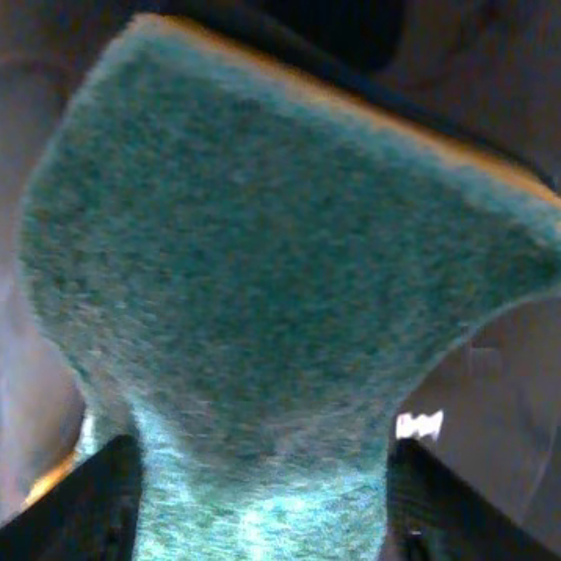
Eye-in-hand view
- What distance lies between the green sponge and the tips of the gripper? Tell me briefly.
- Something like 1.9 inches.
